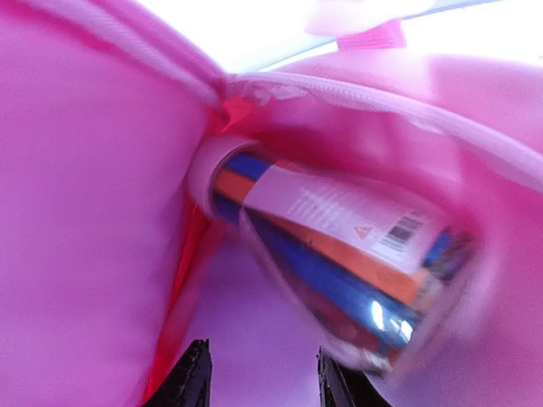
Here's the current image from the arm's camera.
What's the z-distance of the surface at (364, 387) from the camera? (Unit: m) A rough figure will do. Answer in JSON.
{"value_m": 0.06}
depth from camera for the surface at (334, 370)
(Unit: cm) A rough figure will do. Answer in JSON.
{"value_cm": 7}
